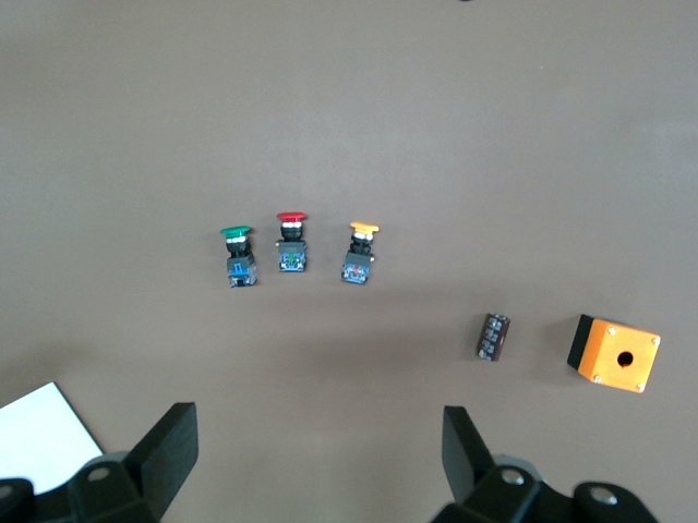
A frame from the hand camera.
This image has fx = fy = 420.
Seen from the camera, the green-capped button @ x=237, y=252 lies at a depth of 556mm.
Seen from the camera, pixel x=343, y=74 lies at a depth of 554mm.
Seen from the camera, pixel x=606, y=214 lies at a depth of 572mm.
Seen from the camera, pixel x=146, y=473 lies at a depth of 114mm.
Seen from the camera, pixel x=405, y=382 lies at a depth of 607mm.
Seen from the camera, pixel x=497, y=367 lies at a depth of 602mm.
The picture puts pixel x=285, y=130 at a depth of 564mm.
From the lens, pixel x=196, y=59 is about 554mm away.
